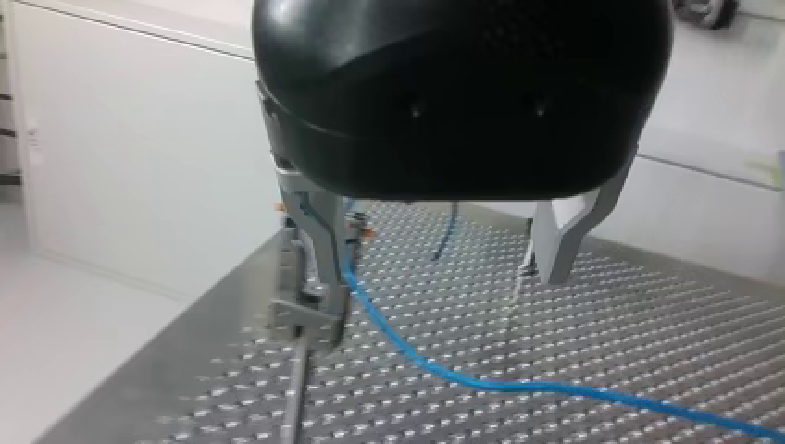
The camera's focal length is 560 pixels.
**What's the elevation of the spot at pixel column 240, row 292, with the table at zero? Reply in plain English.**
Its height is 0.0 centimetres.

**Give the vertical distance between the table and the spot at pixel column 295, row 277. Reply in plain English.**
It's 13.8 centimetres up.

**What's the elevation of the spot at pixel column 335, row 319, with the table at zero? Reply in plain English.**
It's 12.6 centimetres up.

